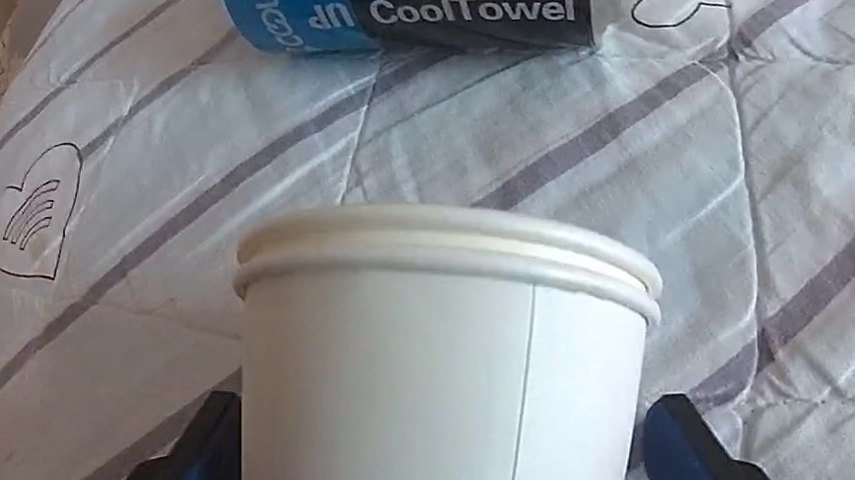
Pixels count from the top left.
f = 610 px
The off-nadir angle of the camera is 32 deg.
